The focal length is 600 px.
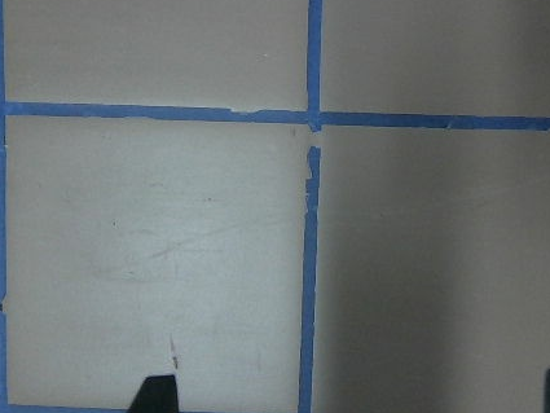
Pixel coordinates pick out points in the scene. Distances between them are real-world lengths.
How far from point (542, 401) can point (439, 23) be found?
30.4 cm

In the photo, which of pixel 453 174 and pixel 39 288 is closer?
pixel 453 174

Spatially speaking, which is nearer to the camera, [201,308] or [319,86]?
[319,86]

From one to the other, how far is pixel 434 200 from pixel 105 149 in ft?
0.832

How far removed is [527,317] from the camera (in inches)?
18.11

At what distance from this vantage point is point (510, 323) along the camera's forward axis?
0.461 meters

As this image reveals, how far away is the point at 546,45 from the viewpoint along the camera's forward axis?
42.9 centimetres

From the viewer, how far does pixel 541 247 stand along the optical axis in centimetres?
45.1

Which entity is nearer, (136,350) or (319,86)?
(319,86)

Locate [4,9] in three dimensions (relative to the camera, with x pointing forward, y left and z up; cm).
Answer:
(45.5, 20.3, 14.8)

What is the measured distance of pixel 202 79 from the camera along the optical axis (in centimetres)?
45.2

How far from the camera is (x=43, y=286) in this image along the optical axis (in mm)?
484

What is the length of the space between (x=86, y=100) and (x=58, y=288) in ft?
0.484

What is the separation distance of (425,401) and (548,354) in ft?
0.337

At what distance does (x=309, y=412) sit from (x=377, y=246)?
5.61 inches

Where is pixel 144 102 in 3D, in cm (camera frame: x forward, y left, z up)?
(45.7, 9.9, 7.9)

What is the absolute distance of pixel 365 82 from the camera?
44.3 centimetres

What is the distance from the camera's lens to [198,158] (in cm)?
46.1

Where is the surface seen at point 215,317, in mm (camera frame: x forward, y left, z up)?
(478, 46, -86)

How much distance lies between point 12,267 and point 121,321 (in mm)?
94

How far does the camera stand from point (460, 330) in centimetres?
46.5
